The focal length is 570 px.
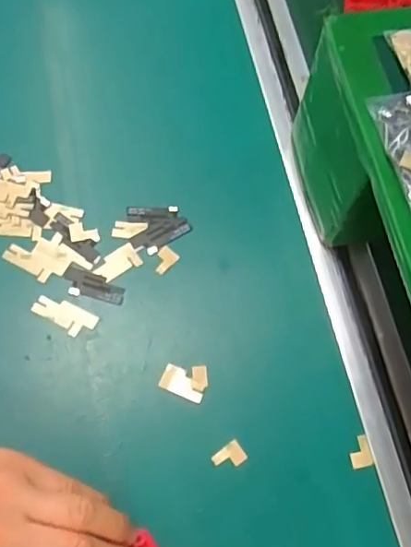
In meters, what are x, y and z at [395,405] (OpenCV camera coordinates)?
(0.116, 0.081, 0.343)

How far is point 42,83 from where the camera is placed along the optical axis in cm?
119.1

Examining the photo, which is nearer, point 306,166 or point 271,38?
point 306,166

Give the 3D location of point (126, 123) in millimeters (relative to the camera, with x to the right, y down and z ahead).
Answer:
(-164, -310, 1210)

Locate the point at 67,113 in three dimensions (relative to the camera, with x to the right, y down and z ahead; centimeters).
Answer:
(-29.3, -33.6, 123.5)

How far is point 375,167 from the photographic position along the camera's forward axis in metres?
0.286

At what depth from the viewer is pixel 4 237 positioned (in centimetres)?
37.4

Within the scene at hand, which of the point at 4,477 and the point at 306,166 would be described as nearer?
the point at 4,477

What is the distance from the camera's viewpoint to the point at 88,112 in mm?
1242

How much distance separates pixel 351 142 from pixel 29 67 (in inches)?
40.48

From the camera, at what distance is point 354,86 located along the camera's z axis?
30.1cm

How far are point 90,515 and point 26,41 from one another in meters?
1.073

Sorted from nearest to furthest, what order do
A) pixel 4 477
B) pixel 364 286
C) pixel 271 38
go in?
pixel 4 477 → pixel 364 286 → pixel 271 38

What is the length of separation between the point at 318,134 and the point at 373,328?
0.126m

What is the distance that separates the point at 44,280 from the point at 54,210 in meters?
0.050

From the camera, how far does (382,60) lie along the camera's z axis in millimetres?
304

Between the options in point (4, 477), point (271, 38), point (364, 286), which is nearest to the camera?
point (4, 477)

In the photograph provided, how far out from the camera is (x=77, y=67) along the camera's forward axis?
113.0 centimetres

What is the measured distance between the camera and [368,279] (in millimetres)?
375

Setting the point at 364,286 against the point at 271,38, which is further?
the point at 271,38

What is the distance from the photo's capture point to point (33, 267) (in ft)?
1.200

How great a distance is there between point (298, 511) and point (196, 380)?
1.185ft
